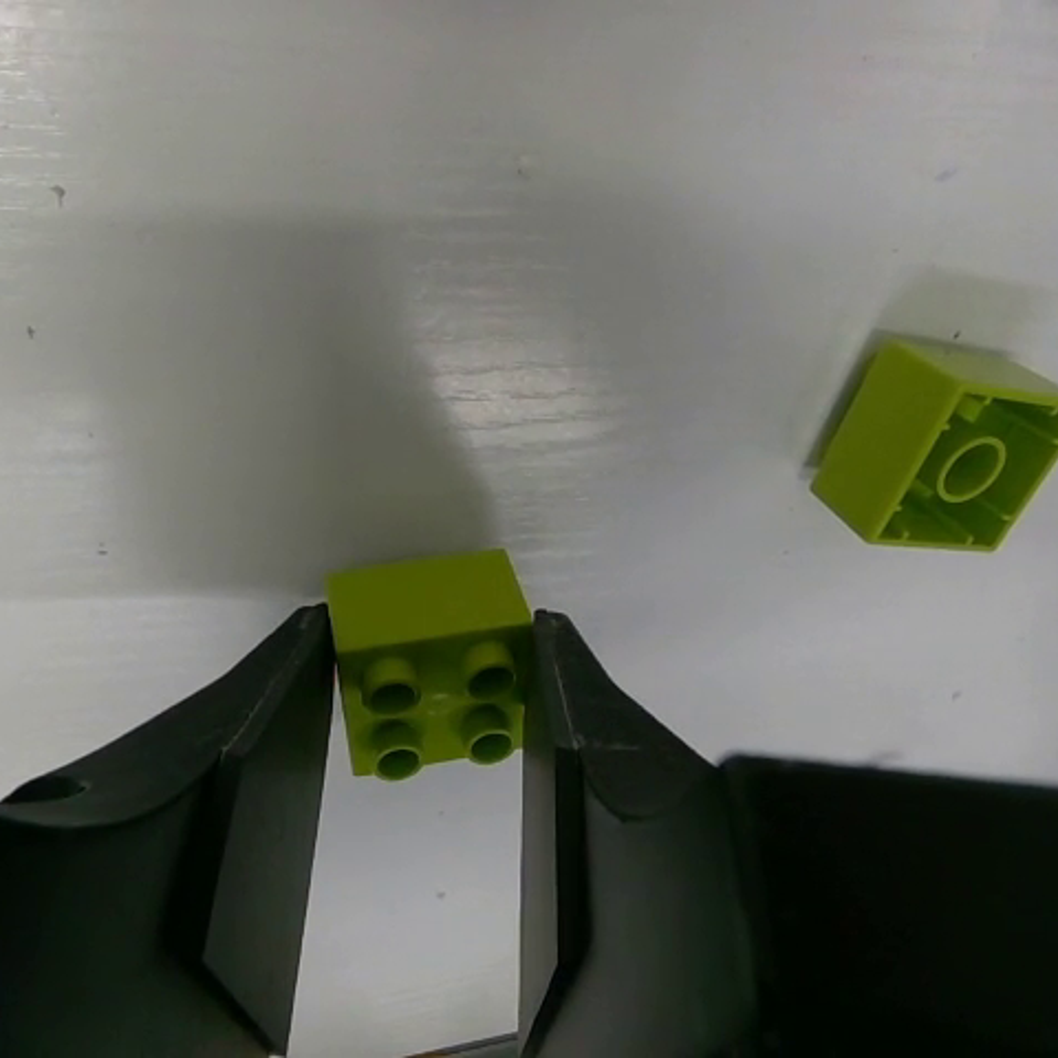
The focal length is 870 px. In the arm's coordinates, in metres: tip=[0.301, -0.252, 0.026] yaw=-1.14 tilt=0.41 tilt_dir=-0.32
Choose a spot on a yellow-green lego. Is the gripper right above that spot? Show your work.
Yellow-green lego: pixel (951, 439)
Spot straight below the gripper: (407, 633)
Gap right in the picture ≈ 0.095 m
Gap up in the picture ≈ 0.028 m
Picture right, in the arm's axes = (cos(yaw), sin(yaw)) = (cos(-1.14), sin(-1.14)) = (0.418, -0.909)
Picture up, in the arm's axes = (-sin(yaw), cos(yaw)) = (0.909, 0.418)
Move = gap right * picture right + gap up * picture up = 0.095 * (0.418, -0.909) + 0.028 * (0.909, 0.418) = (0.065, -0.075) m
New position = tip + move = (0.301, -0.252) + (0.065, -0.075) = (0.366, -0.327) m
Distance to move = sqrt(0.065^2 + (-0.075)^2) = 0.099 m
Lined up (within 0.02 m)? 0.099 >= 0.02, so no
